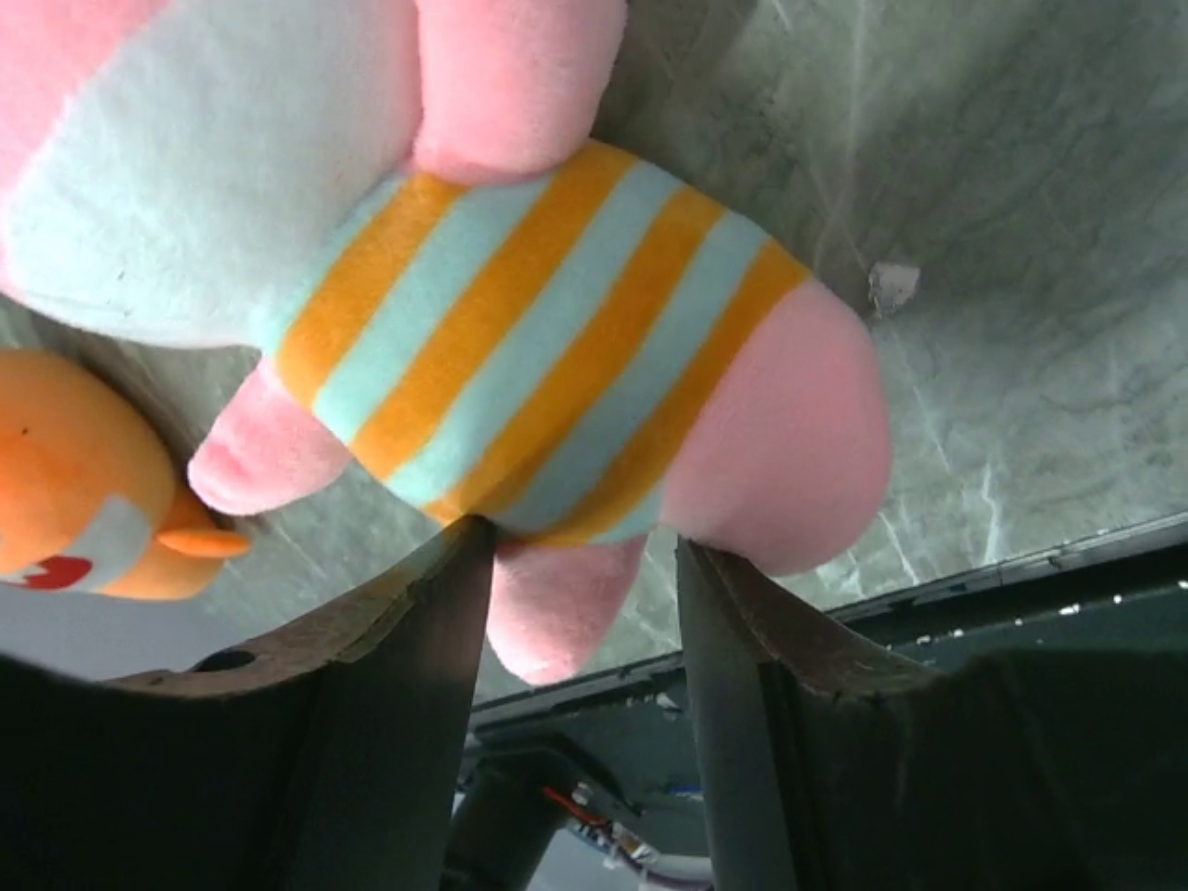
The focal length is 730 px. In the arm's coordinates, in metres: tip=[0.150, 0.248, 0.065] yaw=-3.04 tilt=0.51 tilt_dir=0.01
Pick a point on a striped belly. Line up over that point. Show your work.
Striped belly: at (513, 348)
Spot straight below the gripper: (582, 532)
Error right in the picture ≈ -0.011 m
Error up in the picture ≈ 0.045 m
Picture right, in the arm's axes = (cos(yaw), sin(yaw)) = (cos(-3.04), sin(-3.04)) = (-0.995, -0.101)
Picture up, in the arm's axes = (-sin(yaw), cos(yaw)) = (0.101, -0.995)
Move = error right × picture right + error up × picture up = -0.011 × (-0.995, -0.101) + 0.045 × (0.101, -0.995) = (0.015, -0.044) m
New position = tip + move = (0.150, 0.248) + (0.015, -0.044) = (0.165, 0.204) m
Length of the move = √(0.015² + (-0.044)²) = 0.046 m
Lined up to begin with (within 0.02 m)? 0.046 ≥ 0.02, so no
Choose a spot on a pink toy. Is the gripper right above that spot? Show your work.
Pink toy: at (216, 158)
Spot straight below the gripper: (582, 532)
Error right in the picture ≈ -0.054 m
Error up in the picture ≈ 0.072 m
Picture right, in the arm's axes = (cos(yaw), sin(yaw)) = (cos(-3.04), sin(-3.04)) = (-0.995, -0.101)
Picture up, in the arm's axes = (-sin(yaw), cos(yaw)) = (0.101, -0.995)
Move = error right × picture right + error up × picture up = -0.054 × (-0.995, -0.101) + 0.072 × (0.101, -0.995) = (0.061, -0.066) m
New position = tip + move = (0.150, 0.248) + (0.061, -0.066) = (0.211, 0.182) m
Length of the move = √(0.061² + (-0.066)²) = 0.090 m
Lined up (within 0.02 m)? 0.090 ≥ 0.02, so no
